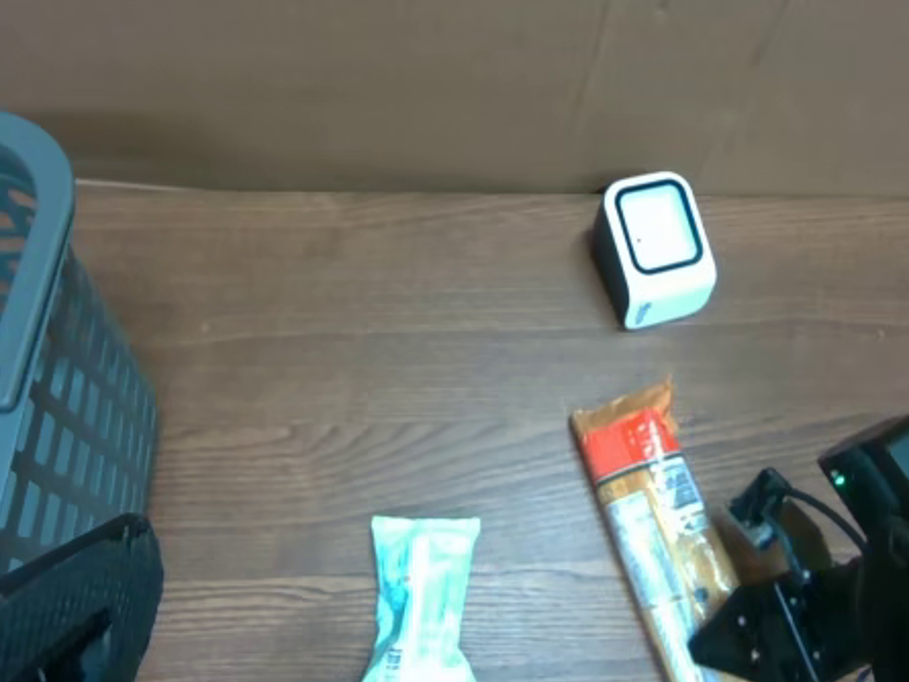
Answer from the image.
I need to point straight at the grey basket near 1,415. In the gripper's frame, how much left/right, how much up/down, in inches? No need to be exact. 9 to the left / 4 down
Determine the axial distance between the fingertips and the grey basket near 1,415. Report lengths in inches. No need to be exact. 7
